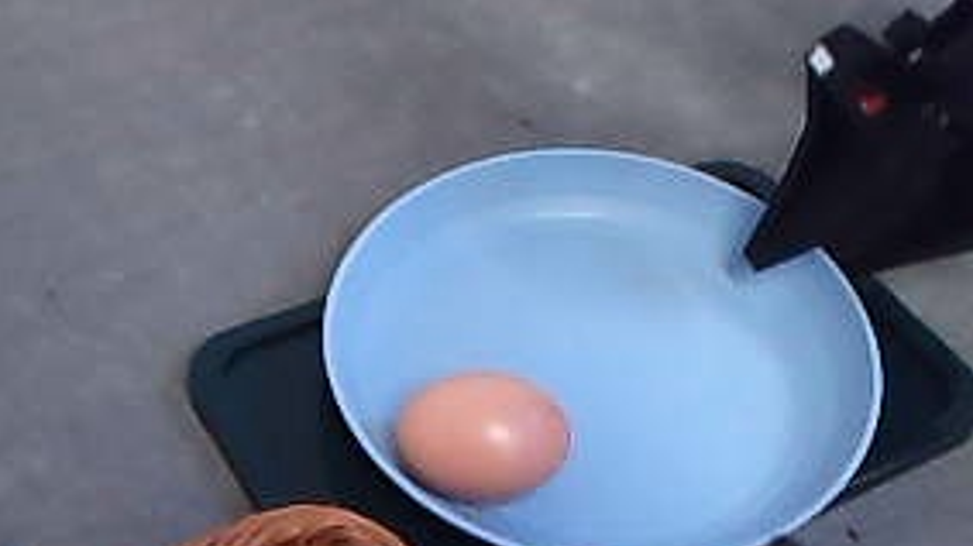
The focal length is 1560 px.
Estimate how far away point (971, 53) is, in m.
0.54
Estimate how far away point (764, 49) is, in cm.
77.1
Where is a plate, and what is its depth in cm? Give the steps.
Position in the image: (720, 382)
Endpoints: (330, 292), (870, 427)
Apparent span = √((870 - 330)² + (427 - 292)²) = 557 px
Actual span ≈ 20.2 cm
Distance from the camera = focal length × actual span / apparent span = 1560 × 20.2 / 557 = 56.6 cm
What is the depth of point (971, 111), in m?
0.55
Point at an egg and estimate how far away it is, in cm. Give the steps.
Position in the image: (483, 437)
Endpoints: (397, 436), (569, 436)
Apparent span = 569 - 397 = 172 px
Actual span ≈ 6.0 cm
Distance from the camera = focal length × actual span / apparent span = 1560 × 6.0 / 172 = 54.4 cm
